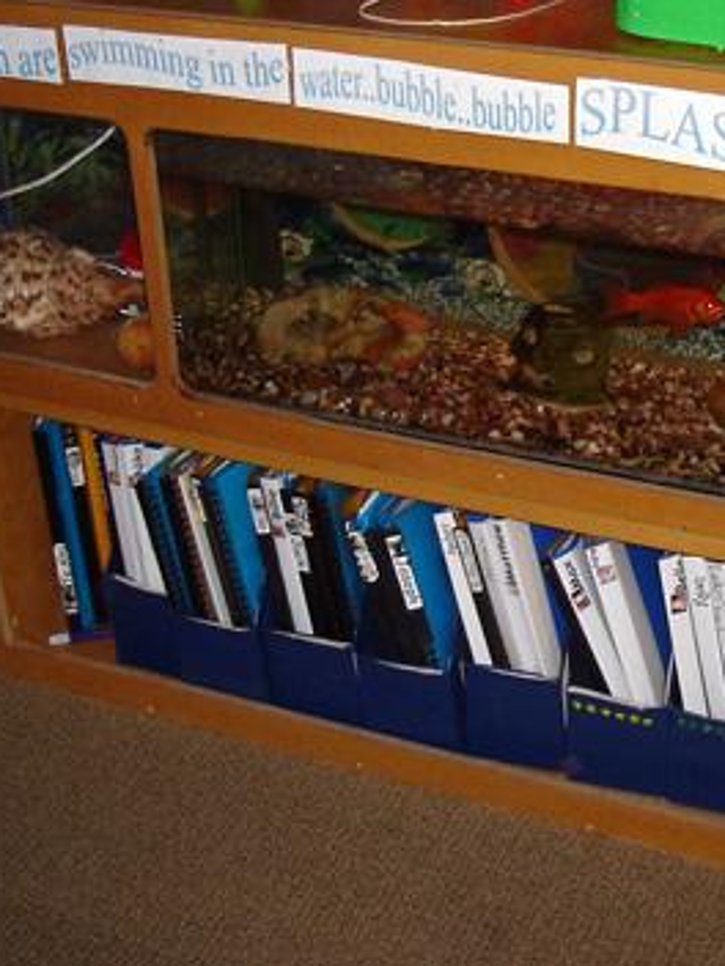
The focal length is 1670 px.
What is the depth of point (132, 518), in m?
1.986
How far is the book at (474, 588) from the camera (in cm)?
184.3
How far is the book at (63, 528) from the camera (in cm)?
207.6
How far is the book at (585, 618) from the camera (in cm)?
179.1
